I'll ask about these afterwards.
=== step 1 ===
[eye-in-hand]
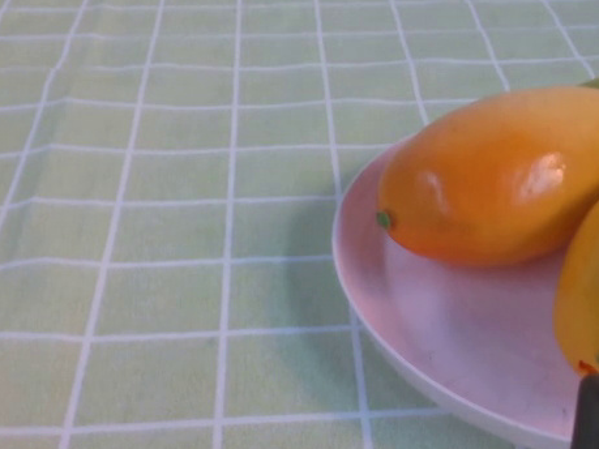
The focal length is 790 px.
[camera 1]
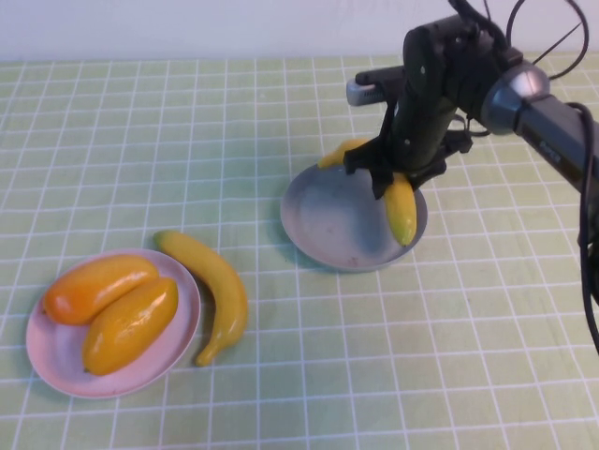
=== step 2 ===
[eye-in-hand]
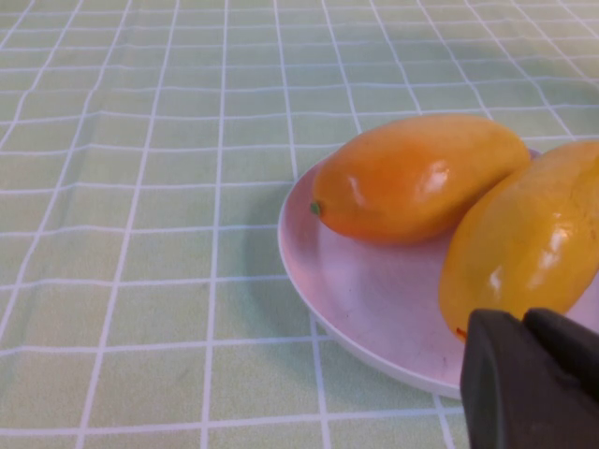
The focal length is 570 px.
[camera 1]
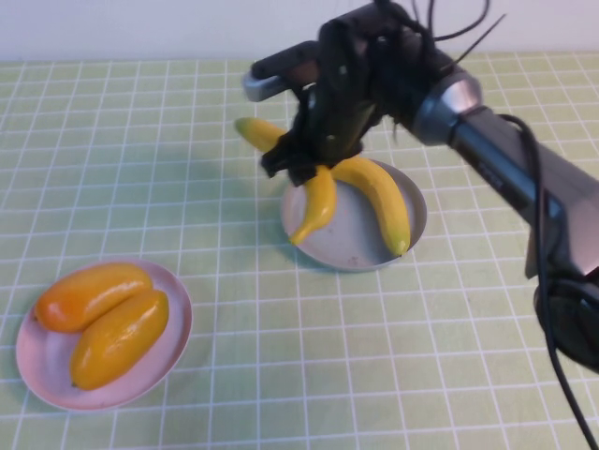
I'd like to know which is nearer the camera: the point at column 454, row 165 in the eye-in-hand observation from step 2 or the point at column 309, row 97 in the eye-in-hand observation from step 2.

the point at column 454, row 165 in the eye-in-hand observation from step 2

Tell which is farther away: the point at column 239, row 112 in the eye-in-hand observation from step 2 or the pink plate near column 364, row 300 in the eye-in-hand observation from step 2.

the point at column 239, row 112 in the eye-in-hand observation from step 2

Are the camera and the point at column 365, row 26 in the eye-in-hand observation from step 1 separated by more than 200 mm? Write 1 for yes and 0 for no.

1

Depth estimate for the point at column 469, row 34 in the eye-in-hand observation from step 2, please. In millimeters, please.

521 mm

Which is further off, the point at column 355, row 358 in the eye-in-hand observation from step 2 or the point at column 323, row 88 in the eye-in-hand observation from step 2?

the point at column 323, row 88 in the eye-in-hand observation from step 2

